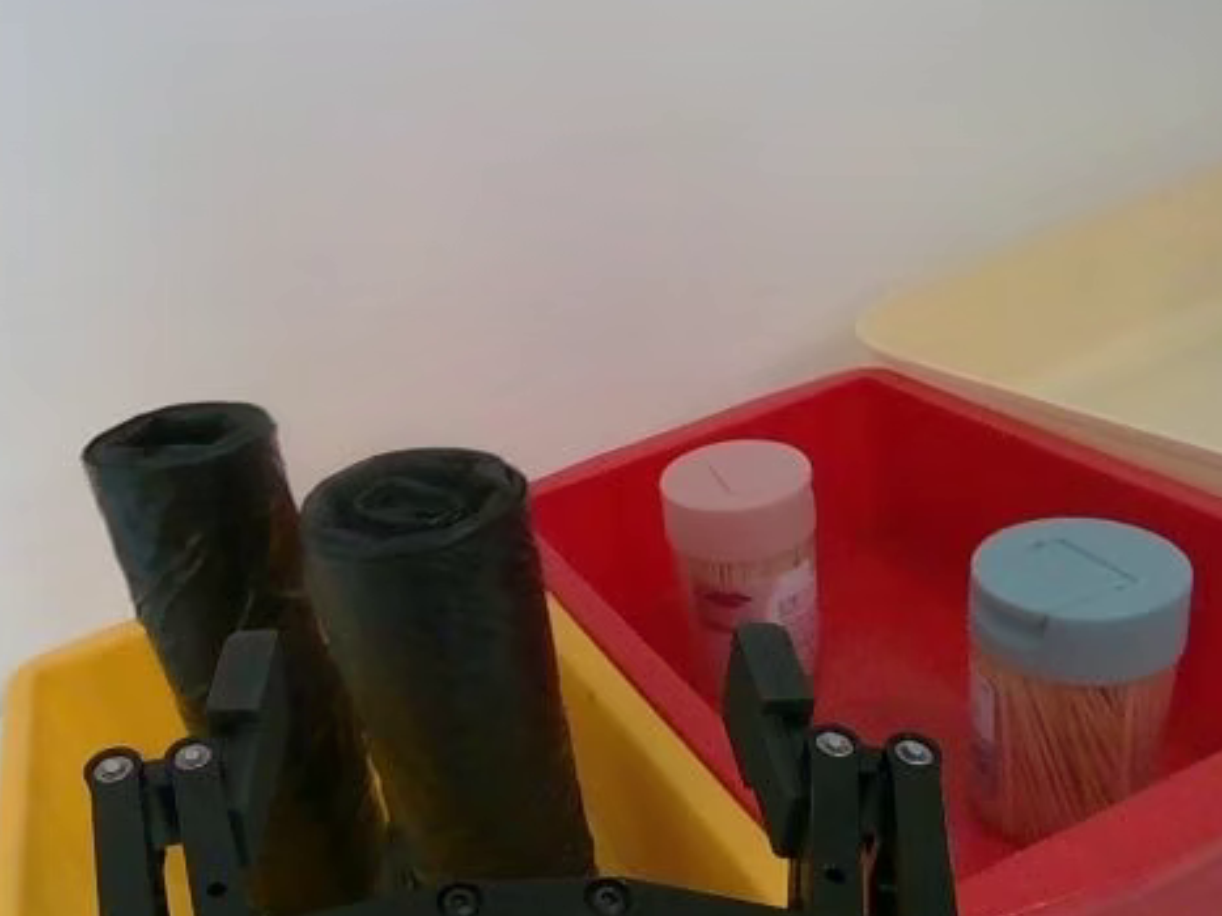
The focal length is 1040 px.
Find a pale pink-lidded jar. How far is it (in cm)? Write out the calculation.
Pixel: (736, 493)
Endpoints: (679, 571), (814, 553)
Span in the image = sqrt((814 - 679)**2 + (571 - 553)**2) = 136 px
Actual span ~ 4.6 cm
Depth = focal length * actual span / span in the image = 1040 * 4.6 / 136 = 35.2 cm
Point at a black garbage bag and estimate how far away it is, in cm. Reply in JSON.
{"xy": [422, 577], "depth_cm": 18.5}
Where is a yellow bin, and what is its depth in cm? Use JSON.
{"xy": [668, 825], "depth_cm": 25.3}
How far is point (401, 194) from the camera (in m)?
0.41
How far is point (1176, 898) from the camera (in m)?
0.24
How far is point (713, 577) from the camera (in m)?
0.35
